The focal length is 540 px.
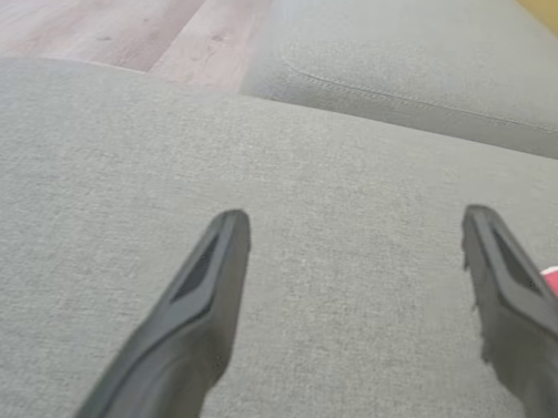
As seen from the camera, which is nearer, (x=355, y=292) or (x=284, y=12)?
(x=355, y=292)

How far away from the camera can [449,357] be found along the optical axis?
251 millimetres

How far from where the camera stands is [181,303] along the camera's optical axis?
3.35 inches

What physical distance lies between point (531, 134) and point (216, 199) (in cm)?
47.0

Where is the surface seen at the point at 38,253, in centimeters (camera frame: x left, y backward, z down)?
(11.3, -27.4, 2.1)

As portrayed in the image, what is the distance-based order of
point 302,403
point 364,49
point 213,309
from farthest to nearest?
1. point 364,49
2. point 302,403
3. point 213,309

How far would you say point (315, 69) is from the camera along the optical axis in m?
0.641

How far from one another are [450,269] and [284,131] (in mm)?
178

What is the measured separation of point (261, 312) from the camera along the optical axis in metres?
0.259

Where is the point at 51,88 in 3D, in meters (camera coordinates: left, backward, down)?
(0.168, -0.423, -0.091)

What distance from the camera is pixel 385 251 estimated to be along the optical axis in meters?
0.306

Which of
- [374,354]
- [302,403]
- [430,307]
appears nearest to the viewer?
[302,403]

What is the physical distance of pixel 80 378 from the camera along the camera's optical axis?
0.224 m

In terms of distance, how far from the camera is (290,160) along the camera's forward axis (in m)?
0.374

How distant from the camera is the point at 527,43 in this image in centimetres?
82.0

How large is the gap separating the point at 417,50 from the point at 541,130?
0.621 ft

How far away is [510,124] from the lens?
63.0 centimetres

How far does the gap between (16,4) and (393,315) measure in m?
1.560

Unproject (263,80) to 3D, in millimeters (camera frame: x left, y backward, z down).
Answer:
(18, -668, -159)

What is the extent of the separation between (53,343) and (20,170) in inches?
5.18

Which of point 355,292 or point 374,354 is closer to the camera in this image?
point 374,354

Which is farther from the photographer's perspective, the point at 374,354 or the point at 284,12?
the point at 284,12

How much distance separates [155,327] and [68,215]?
9.25 inches
